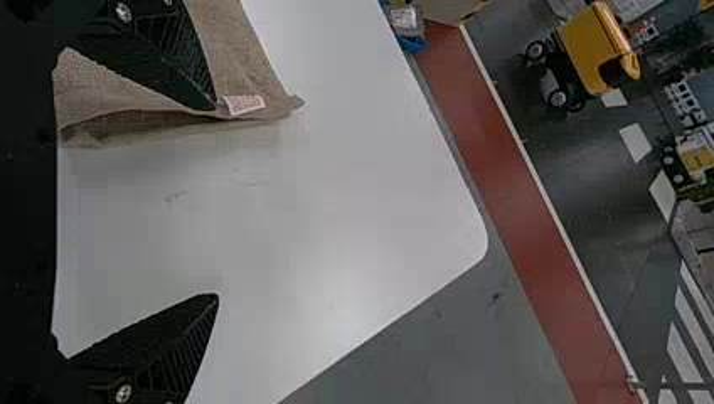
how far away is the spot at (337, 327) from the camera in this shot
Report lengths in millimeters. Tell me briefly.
Seen from the camera, the spot at (337, 327) lies at a depth of 263 millimeters.

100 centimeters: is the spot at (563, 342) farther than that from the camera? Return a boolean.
True

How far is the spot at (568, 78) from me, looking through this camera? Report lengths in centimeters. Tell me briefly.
The spot at (568, 78) is at a depth of 352.0 centimeters.

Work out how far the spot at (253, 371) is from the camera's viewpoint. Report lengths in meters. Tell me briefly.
The spot at (253, 371) appears at a camera distance of 0.215 meters.

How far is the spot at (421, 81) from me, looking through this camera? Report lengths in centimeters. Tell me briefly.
The spot at (421, 81) appears at a camera distance of 218.9 centimeters.

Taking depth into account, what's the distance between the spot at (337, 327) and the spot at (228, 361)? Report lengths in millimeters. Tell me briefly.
The 3D distance between the spot at (337, 327) and the spot at (228, 361) comes to 80 millimeters.

